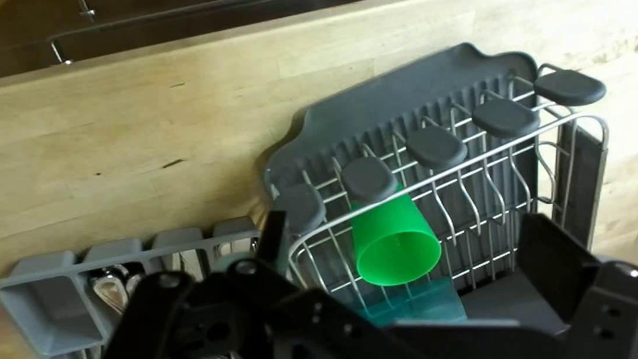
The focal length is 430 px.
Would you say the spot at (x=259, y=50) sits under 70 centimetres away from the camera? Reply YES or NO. YES.
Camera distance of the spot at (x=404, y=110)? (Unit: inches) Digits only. 16.6
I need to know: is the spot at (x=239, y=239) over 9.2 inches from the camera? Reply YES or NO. YES.
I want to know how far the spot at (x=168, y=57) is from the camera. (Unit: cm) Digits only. 35.5
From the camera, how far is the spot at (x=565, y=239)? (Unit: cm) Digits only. 13.3
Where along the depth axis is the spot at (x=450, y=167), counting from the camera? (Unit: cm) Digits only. 32.5
